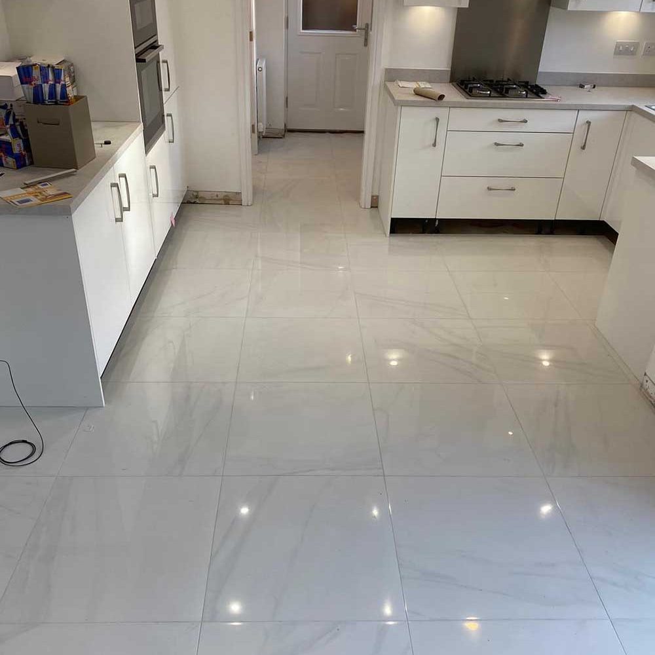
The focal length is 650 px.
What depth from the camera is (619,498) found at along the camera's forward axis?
7.23ft

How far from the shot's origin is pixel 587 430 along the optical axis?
2516mm

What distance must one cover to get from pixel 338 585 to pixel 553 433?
3.63 feet

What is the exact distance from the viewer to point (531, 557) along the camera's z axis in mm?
1980

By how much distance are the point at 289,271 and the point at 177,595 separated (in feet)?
7.04

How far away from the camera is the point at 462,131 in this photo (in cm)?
386

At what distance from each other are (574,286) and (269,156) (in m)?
3.03

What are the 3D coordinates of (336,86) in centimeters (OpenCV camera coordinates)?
(8, -232, 620)

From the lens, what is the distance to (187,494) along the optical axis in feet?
7.05

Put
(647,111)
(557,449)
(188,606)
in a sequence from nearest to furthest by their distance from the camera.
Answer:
1. (188,606)
2. (557,449)
3. (647,111)

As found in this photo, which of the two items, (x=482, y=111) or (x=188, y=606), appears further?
(x=482, y=111)

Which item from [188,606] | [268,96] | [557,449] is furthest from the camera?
[268,96]

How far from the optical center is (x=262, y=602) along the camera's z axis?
5.94 feet

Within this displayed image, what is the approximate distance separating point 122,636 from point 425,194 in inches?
121

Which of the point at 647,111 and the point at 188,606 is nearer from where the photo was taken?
the point at 188,606

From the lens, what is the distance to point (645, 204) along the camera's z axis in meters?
2.80

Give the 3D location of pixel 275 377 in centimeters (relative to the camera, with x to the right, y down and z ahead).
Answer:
(-22, 21, 275)

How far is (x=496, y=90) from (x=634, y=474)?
102 inches

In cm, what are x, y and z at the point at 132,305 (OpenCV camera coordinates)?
(-90, -10, 297)

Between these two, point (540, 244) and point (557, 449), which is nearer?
point (557, 449)

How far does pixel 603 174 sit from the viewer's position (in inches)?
159

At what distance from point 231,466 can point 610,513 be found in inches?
50.7

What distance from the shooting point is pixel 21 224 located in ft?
7.07
